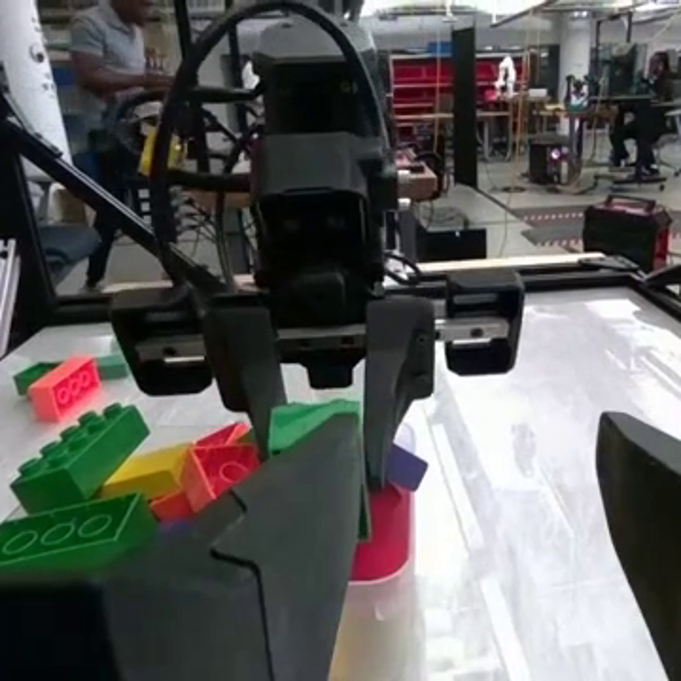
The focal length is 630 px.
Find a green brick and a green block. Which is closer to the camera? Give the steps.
Green brick: pixel (40, 369), depth ~ 54.7 cm
Green block: pixel (61, 479), depth ~ 28.2 cm
Depths: 28.2 < 54.7
Closer to the camera: green block
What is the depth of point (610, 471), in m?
0.102
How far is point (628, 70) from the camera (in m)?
4.309
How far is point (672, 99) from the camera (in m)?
4.330
